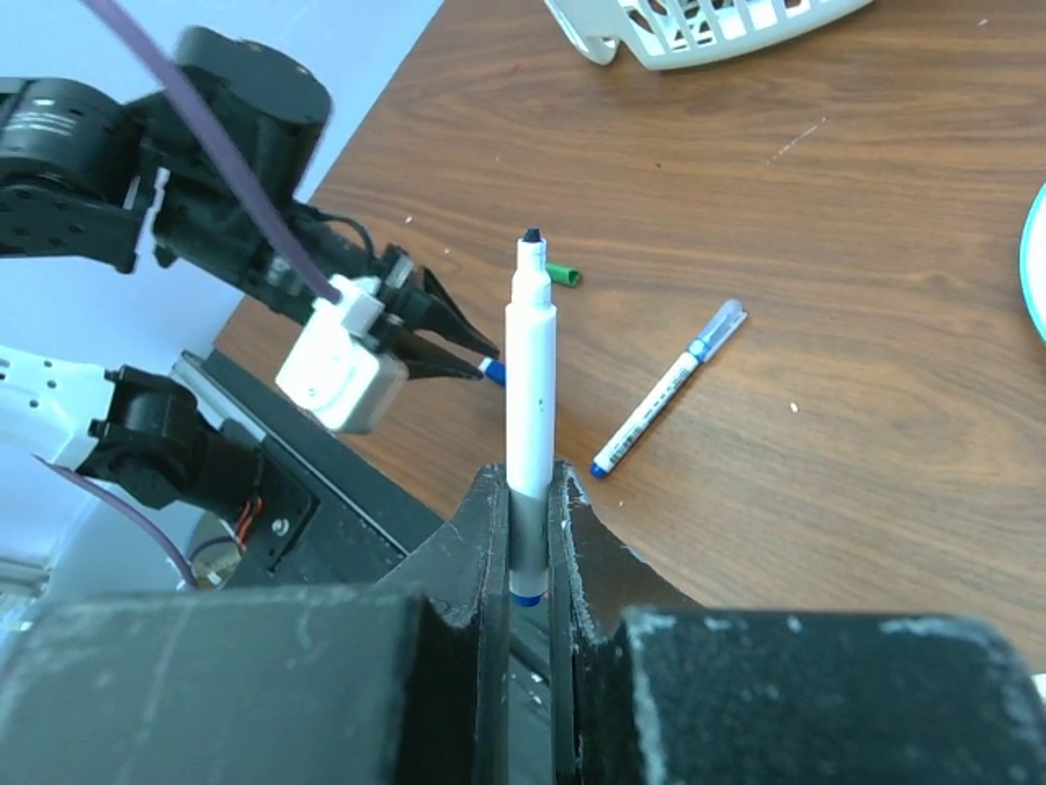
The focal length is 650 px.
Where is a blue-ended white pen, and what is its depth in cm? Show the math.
Position in the image: (731, 314)
Opposite edges: (592, 473), (741, 305)
Span in pixels = √((741 − 592)² + (473 − 305)²) = 225 px
Actual span ≈ 13.4 cm
Distance from the camera = focal length × actual span ÷ span in pixels = 650 × 13.4 ÷ 225 = 38.7 cm
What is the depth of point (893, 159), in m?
0.38
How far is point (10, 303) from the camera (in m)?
0.65
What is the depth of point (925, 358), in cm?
32.1
